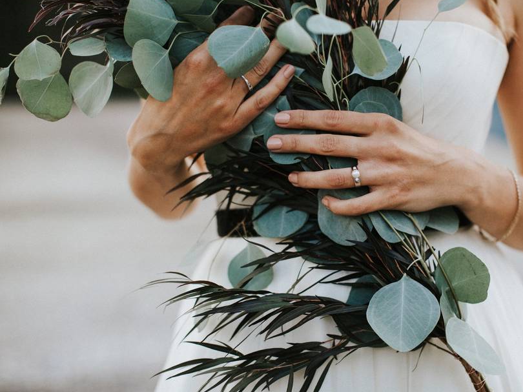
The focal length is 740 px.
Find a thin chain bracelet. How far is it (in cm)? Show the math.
Pixel: (514, 218)
Edges: (494, 241), (518, 177)
Span in the image = sqrt((518 - 494)^2 + (241 - 177)^2) = 68 px
True span: about 5.6 cm
Distance = focal length * true span / span in the image = 740 * 5.6 / 68 = 60.9 cm
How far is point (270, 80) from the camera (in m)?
0.508
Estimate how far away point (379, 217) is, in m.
0.494
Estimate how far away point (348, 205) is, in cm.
48.3
